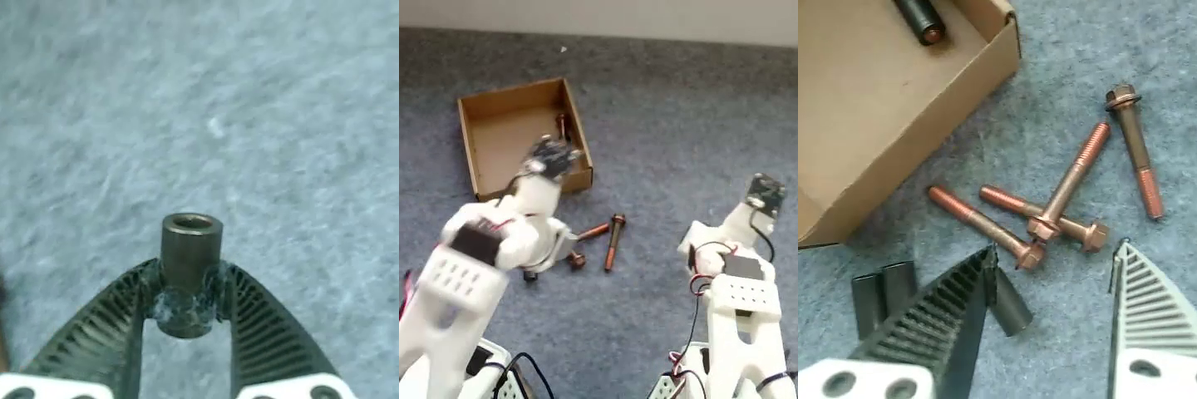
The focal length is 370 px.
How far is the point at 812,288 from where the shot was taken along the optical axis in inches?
9.06

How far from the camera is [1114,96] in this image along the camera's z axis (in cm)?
20.2

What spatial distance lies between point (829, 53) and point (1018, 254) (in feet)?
0.550

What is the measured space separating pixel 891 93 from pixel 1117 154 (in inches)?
5.48

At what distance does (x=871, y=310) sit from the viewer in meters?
0.210

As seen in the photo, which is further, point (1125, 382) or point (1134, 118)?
point (1134, 118)

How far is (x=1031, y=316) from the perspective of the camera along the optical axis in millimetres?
203

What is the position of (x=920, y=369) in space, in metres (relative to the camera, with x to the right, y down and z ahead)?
(-0.015, 0.034, 0.077)

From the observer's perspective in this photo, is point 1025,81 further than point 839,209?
Yes

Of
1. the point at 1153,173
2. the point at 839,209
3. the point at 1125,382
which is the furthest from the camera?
the point at 1153,173

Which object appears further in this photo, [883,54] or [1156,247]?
[883,54]

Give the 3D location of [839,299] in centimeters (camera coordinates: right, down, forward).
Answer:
(-9.3, 5.9, 22.8)

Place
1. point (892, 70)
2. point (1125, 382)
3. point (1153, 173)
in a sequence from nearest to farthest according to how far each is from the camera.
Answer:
1. point (1125, 382)
2. point (1153, 173)
3. point (892, 70)

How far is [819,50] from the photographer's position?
23.7cm

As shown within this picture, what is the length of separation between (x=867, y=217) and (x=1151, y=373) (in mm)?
188

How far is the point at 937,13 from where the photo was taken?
217mm

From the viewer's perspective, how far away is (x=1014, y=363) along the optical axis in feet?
0.698

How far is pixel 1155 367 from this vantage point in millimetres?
74

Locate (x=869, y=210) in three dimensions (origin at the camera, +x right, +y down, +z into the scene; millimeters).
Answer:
(-73, 6, 220)

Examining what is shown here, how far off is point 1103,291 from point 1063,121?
100 millimetres

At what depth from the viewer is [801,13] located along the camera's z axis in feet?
0.788

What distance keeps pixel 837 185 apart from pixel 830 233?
0.040 metres

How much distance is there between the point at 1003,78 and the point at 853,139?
97 millimetres
